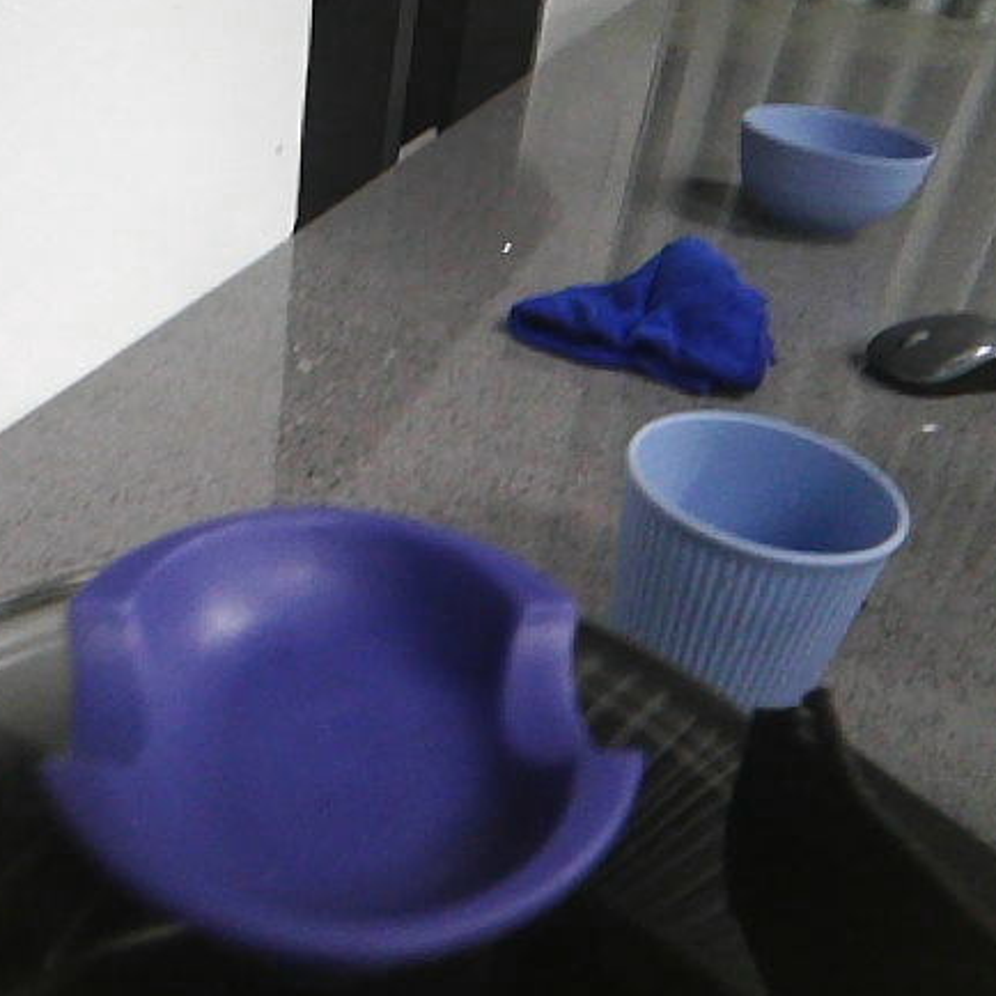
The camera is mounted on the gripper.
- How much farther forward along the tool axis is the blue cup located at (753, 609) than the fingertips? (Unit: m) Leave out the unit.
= 0.187
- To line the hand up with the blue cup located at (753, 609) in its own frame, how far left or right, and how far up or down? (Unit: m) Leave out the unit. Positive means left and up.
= [-0.111, -0.081]
